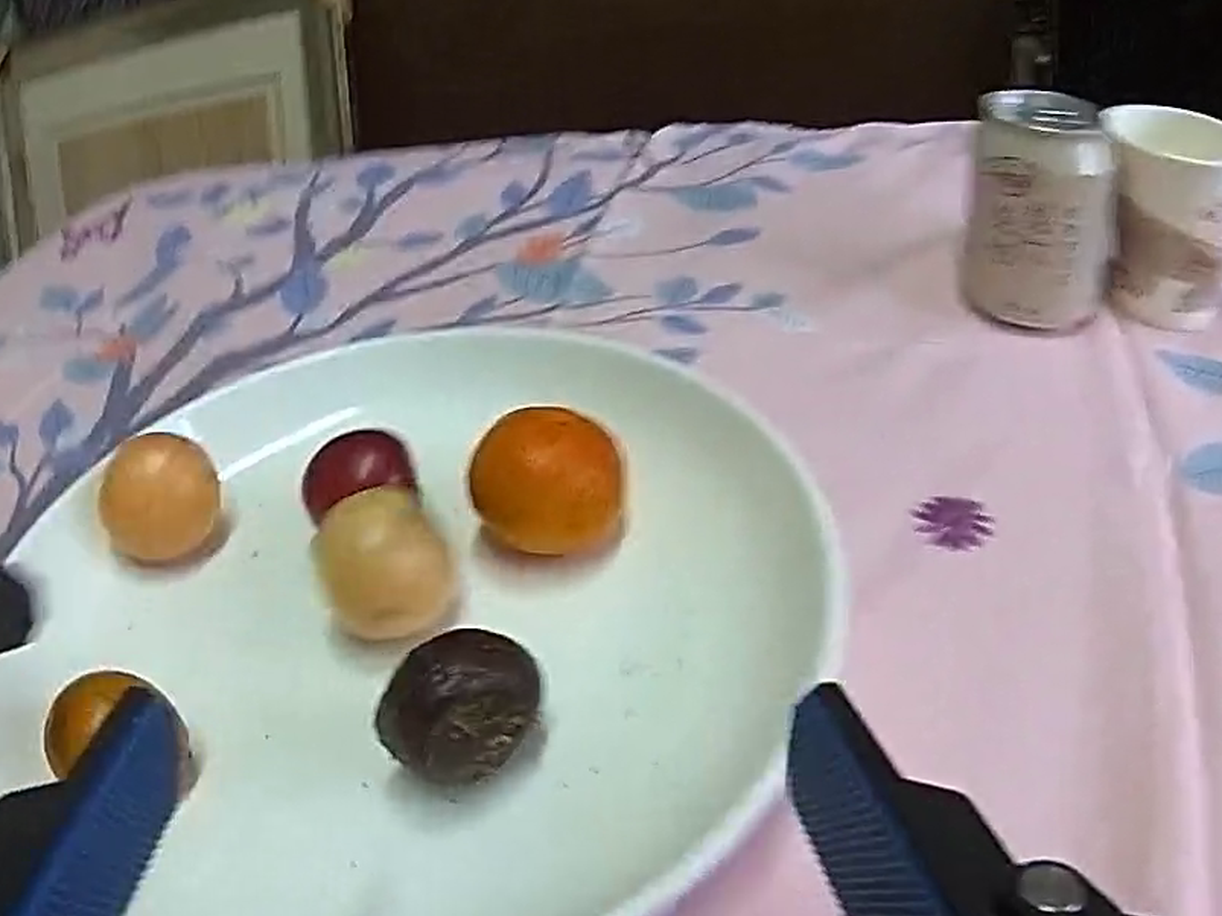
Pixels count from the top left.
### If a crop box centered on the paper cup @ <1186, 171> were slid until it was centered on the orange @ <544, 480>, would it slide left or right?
left

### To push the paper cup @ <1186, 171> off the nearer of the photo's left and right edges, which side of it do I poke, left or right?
left

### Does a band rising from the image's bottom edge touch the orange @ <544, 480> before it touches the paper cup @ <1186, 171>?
yes

